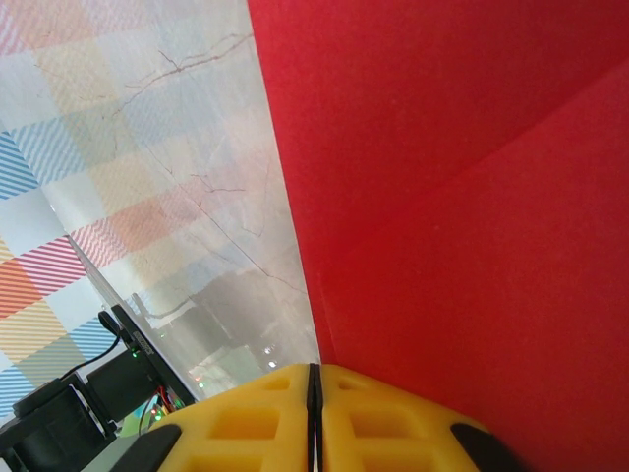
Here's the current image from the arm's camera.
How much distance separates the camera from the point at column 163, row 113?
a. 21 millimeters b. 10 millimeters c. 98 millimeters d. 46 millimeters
c. 98 millimeters
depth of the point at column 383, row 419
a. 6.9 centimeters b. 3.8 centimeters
a. 6.9 centimeters
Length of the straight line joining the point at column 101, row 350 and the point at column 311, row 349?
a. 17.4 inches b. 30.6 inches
b. 30.6 inches
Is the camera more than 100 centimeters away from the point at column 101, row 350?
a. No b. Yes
a. No
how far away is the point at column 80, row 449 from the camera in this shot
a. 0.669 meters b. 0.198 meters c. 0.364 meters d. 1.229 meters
c. 0.364 meters
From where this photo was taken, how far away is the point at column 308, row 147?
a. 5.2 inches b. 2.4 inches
b. 2.4 inches
